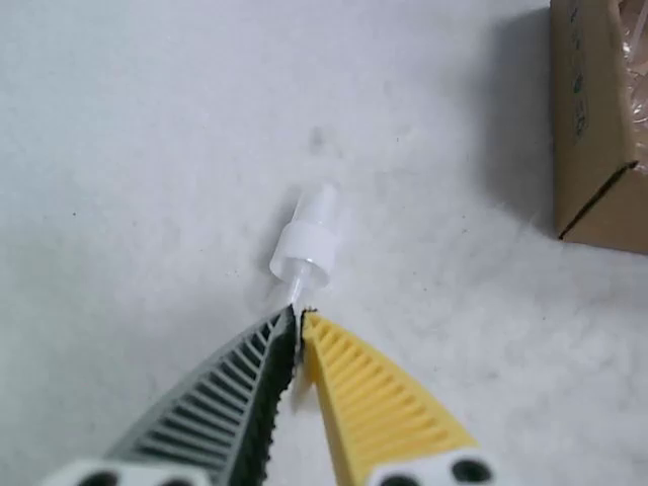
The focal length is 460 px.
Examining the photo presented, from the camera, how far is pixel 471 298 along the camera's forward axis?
173 mm

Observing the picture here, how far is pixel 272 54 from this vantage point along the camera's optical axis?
23.9cm

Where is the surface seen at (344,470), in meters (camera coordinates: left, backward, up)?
(-0.004, -0.084, -0.041)

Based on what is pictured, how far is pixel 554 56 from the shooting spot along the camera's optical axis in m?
0.225

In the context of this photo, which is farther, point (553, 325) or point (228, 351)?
point (553, 325)

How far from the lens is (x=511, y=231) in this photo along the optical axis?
18.6 centimetres

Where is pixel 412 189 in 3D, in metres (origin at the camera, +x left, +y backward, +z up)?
(-0.038, -0.197, 0.024)

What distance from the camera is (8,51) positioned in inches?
9.59

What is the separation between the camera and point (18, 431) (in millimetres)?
155

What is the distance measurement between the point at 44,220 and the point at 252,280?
0.311 ft

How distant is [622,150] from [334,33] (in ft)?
0.521

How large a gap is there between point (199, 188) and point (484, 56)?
0.158m

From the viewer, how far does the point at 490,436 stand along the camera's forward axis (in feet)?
0.493

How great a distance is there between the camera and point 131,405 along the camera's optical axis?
0.158m

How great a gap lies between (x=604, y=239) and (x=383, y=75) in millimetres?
126

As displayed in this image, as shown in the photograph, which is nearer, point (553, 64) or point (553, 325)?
point (553, 325)
